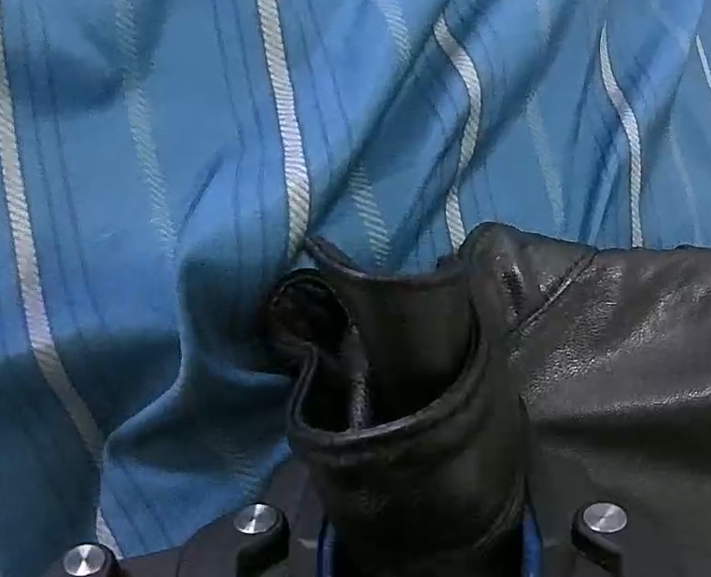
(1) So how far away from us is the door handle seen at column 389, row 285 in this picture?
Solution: door handle not visible
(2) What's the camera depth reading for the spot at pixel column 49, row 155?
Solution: roughly 0.119 m
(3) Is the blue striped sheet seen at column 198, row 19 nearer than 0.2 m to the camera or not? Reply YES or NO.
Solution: YES
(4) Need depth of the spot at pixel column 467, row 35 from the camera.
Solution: roughly 0.148 m
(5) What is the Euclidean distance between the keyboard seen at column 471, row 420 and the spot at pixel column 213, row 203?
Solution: can't see any keyboard
